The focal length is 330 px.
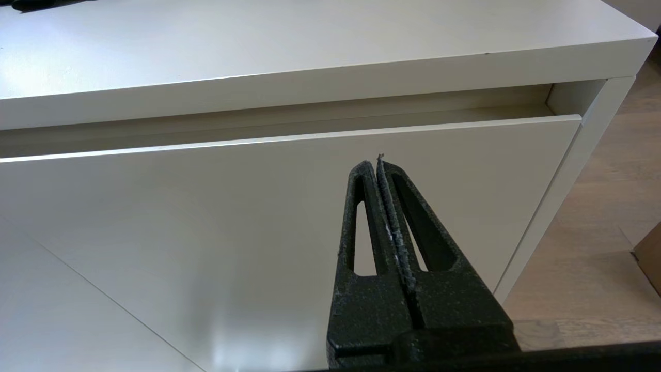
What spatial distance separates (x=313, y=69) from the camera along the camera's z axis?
20.5 cm

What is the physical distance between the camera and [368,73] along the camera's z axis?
0.21 meters
